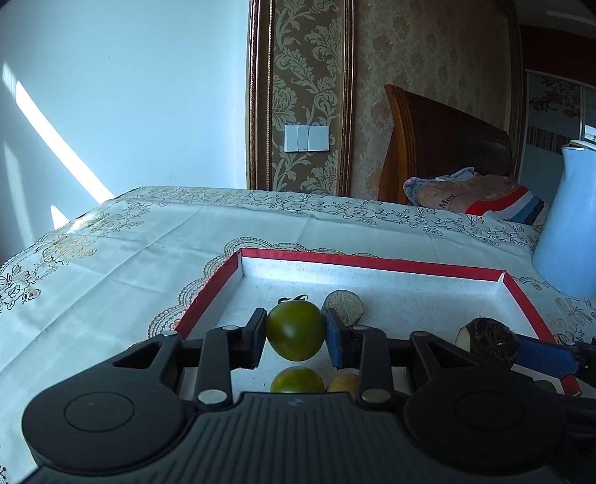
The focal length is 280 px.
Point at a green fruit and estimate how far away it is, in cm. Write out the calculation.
Pixel: (294, 326)
Endpoints: (295, 299), (295, 361)
Apparent size = 361 - 299 = 62 px
Actual size ≈ 3.3 cm
Depth = focal length · actual size / apparent size = 280 · 3.3 / 62 = 14.9 cm
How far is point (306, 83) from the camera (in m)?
0.812
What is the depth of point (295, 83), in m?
0.792
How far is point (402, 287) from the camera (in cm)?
28.7
